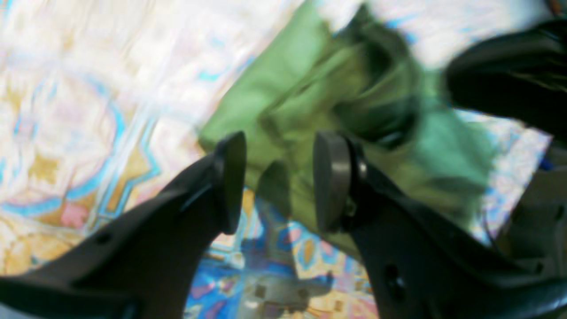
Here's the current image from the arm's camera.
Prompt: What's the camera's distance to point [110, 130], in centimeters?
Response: ~13.6 centimeters

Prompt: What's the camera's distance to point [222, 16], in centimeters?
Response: ~18.0 centimeters

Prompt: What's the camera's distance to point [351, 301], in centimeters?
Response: ~18.8 centimeters

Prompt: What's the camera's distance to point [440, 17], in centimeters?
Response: ~31.8 centimeters

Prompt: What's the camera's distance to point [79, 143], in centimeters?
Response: ~12.9 centimeters

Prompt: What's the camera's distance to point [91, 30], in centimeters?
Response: ~14.1 centimeters

